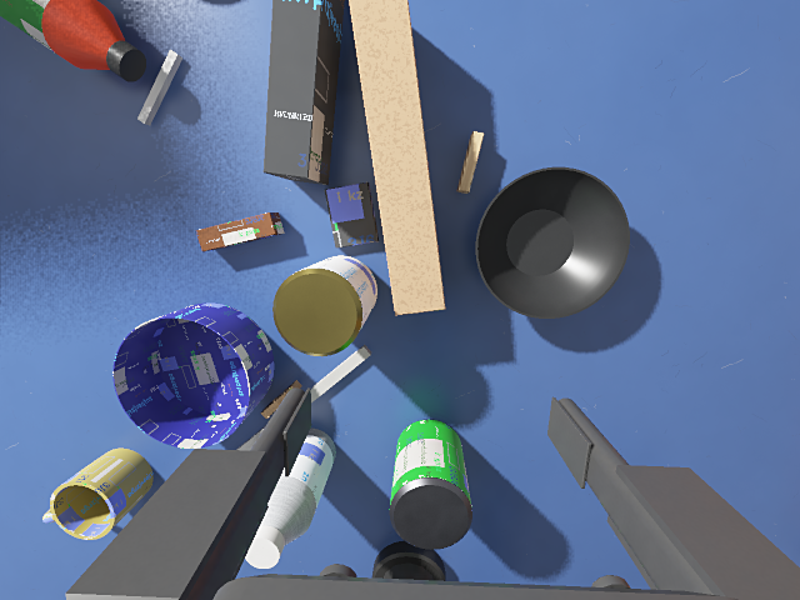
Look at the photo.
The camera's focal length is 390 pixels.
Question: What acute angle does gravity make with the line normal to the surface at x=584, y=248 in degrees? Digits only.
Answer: 42

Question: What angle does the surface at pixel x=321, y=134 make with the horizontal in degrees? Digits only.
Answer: 90

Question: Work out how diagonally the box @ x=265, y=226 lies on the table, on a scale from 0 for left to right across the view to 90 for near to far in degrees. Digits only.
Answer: 13

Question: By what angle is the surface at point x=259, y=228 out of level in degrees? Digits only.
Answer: 0

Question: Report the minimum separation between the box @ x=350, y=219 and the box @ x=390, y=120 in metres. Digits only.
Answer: 0.013

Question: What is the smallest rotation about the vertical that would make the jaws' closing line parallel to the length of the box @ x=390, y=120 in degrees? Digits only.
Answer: 80

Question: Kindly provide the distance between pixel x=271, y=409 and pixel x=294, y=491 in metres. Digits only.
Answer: 0.105

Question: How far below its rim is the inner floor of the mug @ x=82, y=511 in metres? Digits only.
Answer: 0.061

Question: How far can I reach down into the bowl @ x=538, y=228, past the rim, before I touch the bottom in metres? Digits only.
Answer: 0.037

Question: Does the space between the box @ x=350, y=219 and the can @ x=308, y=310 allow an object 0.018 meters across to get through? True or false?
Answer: False.

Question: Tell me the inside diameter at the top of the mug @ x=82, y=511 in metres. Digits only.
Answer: 0.064

